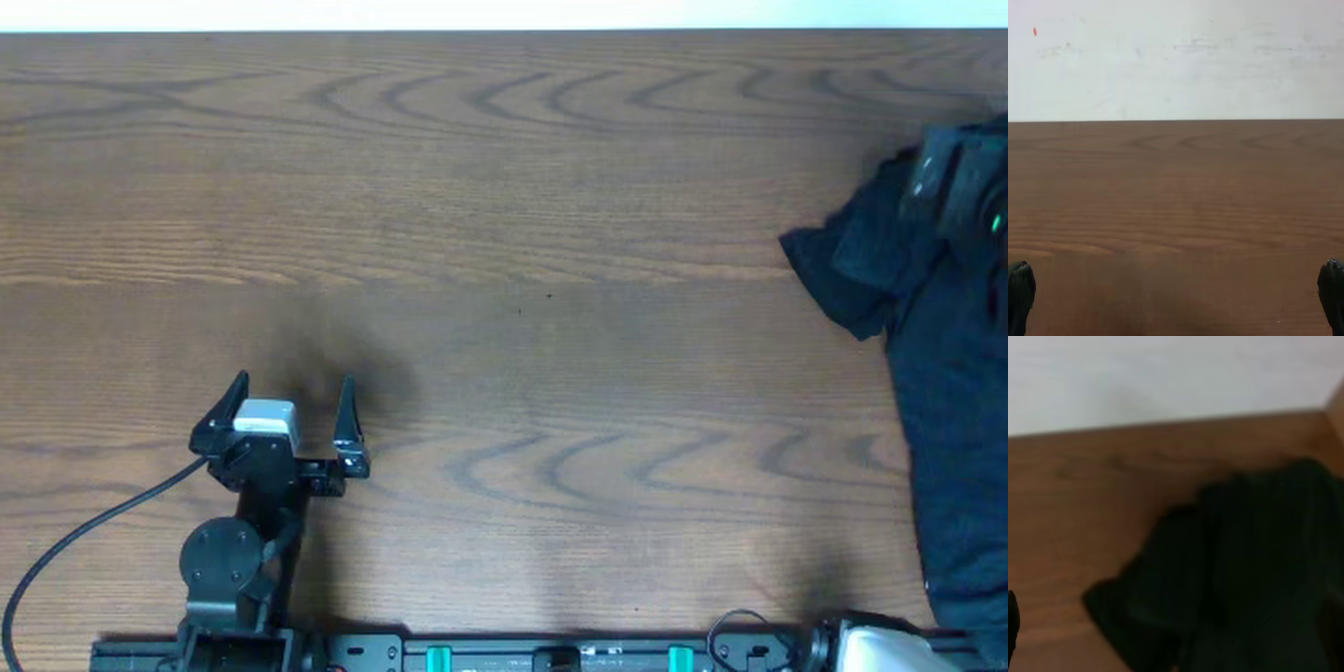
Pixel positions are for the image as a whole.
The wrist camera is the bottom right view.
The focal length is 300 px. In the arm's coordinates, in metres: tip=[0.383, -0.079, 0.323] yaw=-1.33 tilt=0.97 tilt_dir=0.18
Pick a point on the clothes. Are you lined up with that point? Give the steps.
Clothes: pixel (1279, 551)
Spot straight below the gripper: (1141, 666)
Gap right in the image ≈ 0.176 m
Gap up in the image ≈ 0.136 m
Image right, in the arm's axes = (cos(yaw), sin(yaw)) = (cos(-1.33), sin(-1.33)) = (0.238, -0.971)
Image up, in the arm's axes = (-sin(yaw), cos(yaw)) = (0.971, 0.238)
Move = gap right · image right + gap up · image up = 0.176 · (0.238, -0.971) + 0.136 · (0.971, 0.238) = (0.174, -0.139) m
New position = tip + move = (0.383, -0.079) + (0.174, -0.139) = (0.557, -0.218) m
Distance to move = √(0.174² + (-0.139)²) = 0.223 m
Lined up (within 0.02 m)? 0.223 ≥ 0.02, so no
